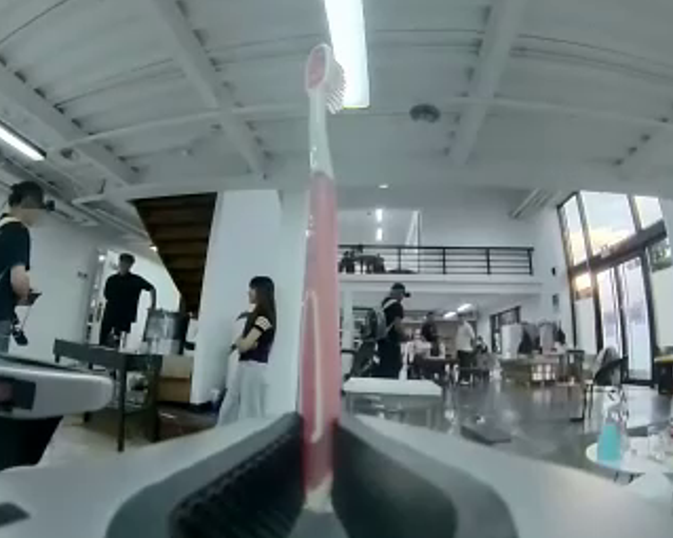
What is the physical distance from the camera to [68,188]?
137.12 inches

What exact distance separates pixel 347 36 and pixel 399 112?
106.9cm

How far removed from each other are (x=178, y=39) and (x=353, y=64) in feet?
3.486

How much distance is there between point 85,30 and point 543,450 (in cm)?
471.6

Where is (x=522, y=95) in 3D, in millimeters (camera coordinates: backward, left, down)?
(-2029, -1404, -1299)

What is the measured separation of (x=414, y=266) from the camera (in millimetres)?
5358

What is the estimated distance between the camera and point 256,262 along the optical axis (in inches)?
137.10

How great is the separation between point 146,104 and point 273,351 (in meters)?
2.372

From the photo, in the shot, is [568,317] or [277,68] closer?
[277,68]

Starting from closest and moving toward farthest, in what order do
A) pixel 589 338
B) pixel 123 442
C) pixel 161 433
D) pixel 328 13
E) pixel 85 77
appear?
pixel 328 13 < pixel 85 77 < pixel 123 442 < pixel 161 433 < pixel 589 338

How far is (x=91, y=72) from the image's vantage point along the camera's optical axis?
1830mm

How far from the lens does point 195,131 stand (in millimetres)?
2665

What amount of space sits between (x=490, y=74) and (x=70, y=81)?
3.116 meters

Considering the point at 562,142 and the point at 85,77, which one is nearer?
the point at 85,77

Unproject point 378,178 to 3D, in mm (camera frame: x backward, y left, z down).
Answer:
(-2917, -398, -855)

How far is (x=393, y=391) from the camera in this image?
230.3cm

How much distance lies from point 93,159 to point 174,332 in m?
2.297

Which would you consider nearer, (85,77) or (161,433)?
(85,77)

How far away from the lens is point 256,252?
11.466ft

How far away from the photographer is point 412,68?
1.926 meters

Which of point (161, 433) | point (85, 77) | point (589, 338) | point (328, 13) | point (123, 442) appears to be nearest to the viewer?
point (328, 13)

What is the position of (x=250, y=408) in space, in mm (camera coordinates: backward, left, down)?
(-2404, 693, 1125)

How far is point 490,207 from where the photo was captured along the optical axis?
17.625 ft
